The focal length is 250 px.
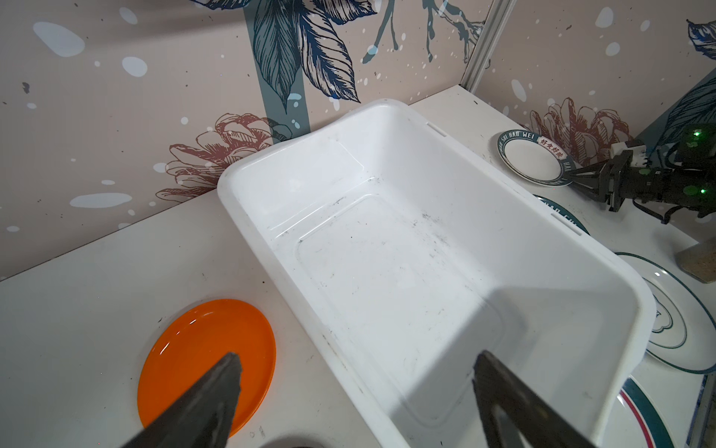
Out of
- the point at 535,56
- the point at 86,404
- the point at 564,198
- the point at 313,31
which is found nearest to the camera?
the point at 86,404

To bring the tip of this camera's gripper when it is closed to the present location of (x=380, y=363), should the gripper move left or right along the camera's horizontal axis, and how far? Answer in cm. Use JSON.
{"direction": "right", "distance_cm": 3.3}

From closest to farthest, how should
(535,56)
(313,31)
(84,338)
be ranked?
1. (84,338)
2. (313,31)
3. (535,56)

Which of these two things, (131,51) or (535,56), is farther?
(535,56)

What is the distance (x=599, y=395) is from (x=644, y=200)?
0.44 m

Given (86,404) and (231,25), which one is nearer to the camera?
(86,404)

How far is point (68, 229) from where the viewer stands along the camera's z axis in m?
0.38

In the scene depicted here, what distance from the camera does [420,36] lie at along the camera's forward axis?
1.917 feet

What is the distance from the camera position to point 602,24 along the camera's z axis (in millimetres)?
529

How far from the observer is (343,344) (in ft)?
1.12

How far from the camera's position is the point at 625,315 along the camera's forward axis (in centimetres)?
26.5

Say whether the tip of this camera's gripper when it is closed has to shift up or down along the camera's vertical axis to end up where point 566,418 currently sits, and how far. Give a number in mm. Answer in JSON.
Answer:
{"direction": "down", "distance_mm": 116}

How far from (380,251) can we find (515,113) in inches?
25.19

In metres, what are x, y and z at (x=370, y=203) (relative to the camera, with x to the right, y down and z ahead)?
(0.026, -0.027, 0.482)

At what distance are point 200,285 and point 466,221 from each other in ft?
1.38

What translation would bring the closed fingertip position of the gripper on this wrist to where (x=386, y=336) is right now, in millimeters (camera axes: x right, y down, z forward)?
(43, 104, 260)

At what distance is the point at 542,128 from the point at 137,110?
0.91 metres

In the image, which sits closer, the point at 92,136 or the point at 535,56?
the point at 92,136

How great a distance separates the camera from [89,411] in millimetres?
285

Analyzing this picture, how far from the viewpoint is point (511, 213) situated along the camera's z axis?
0.35 metres

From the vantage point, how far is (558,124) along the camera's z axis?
2.217ft

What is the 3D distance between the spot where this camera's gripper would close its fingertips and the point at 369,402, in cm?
12.6

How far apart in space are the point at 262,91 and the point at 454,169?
1.133 feet

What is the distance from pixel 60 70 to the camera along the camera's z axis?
0.915ft

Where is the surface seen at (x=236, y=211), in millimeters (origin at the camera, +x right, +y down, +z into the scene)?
(-131, -7, 276)

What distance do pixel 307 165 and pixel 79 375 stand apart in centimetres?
36.8

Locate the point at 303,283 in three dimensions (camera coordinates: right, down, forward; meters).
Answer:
(-0.080, 0.092, 0.382)
